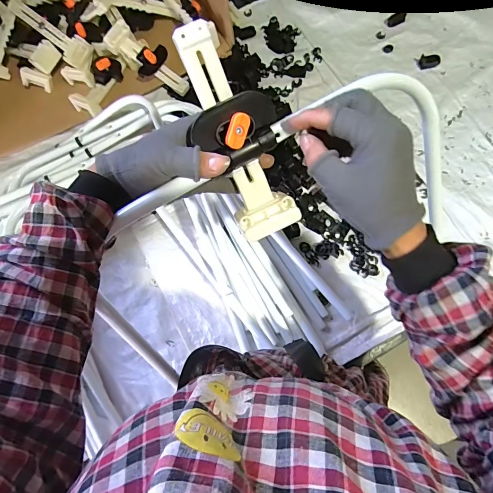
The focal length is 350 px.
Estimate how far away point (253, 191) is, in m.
0.301
